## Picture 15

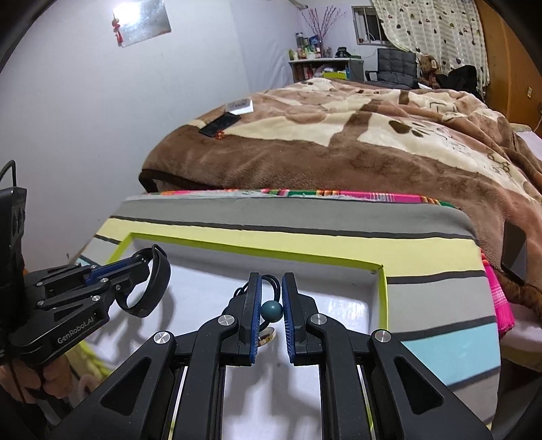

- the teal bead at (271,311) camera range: 4.1 in
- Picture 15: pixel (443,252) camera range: 6.0 in
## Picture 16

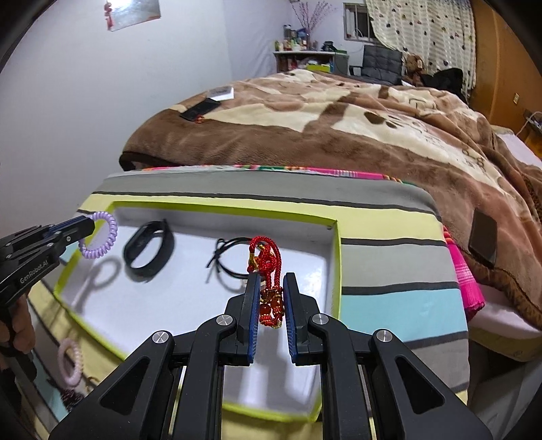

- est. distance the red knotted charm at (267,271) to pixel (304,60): 99.3 in
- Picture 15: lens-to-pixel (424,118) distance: 22.4 in
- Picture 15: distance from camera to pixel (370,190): 14.1 in
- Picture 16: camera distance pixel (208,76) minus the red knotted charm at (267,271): 48.8 in
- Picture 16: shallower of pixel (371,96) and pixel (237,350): pixel (237,350)
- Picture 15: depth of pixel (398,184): 13.8 in
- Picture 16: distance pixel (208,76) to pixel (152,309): 72.9 in
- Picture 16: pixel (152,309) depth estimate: 6.1 in
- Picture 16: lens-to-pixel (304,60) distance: 69.0 in
